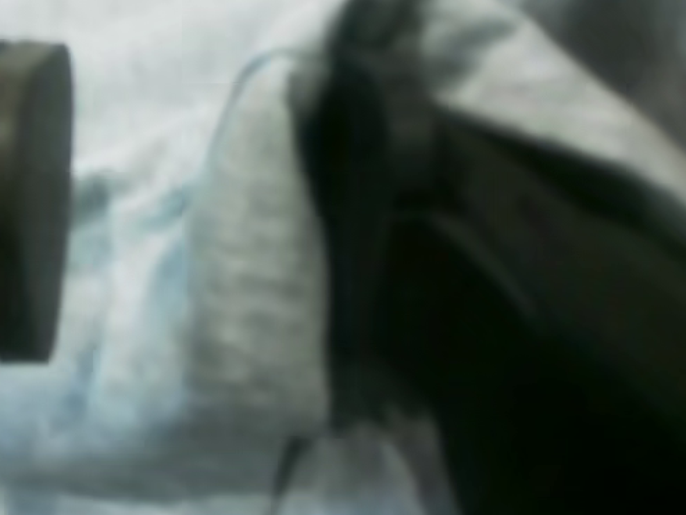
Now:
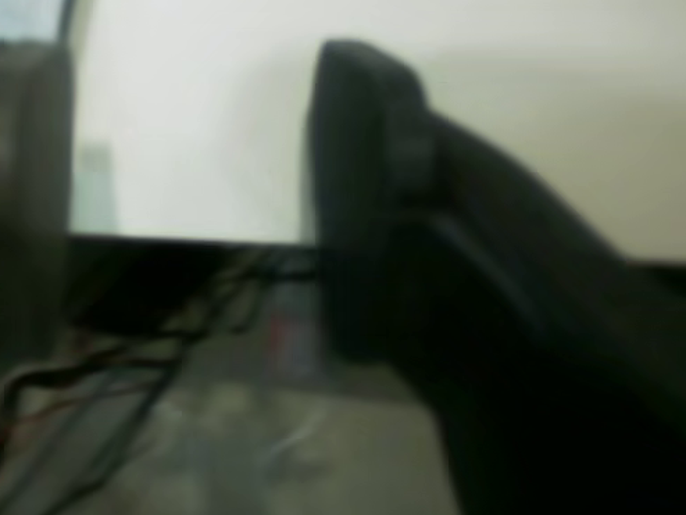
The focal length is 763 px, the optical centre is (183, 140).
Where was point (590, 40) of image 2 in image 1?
out of view
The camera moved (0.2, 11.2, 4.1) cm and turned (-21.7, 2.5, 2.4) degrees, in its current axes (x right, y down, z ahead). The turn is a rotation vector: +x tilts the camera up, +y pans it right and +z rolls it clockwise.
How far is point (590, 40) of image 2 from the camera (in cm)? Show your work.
Match in image 1: out of view, so can't triangulate
Depth: about 12.2 cm
